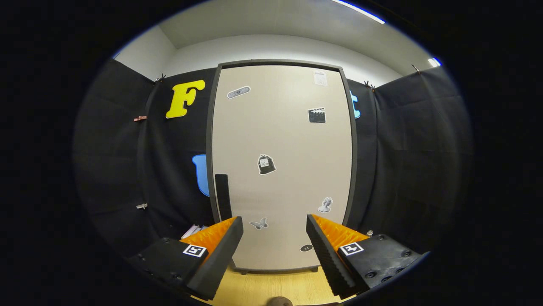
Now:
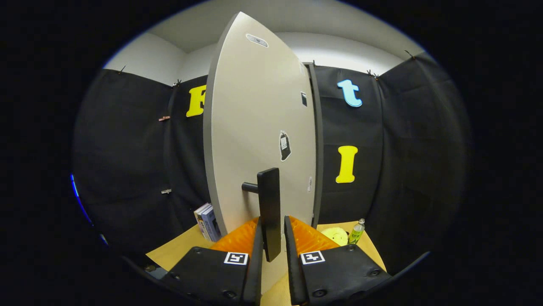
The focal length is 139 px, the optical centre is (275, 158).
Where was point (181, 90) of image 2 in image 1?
[163, 86]
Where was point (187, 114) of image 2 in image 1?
[167, 115]
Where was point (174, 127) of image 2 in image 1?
[150, 130]
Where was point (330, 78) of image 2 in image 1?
hidden
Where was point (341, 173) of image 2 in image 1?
hidden
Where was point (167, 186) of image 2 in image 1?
[142, 200]
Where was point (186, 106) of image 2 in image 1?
[167, 106]
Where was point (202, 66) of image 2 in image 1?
[191, 63]
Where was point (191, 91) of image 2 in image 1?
[174, 88]
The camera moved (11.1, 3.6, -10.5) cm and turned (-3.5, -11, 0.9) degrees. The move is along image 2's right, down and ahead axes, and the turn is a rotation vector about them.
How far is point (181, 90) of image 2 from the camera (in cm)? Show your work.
Match in image 1: (163, 86)
Lens distortion: too large to triangulate
Estimated depth ~ 84.6 cm
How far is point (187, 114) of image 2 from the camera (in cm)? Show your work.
Match in image 1: (167, 115)
Lens distortion: too large to triangulate
Estimated depth ~ 86.6 cm
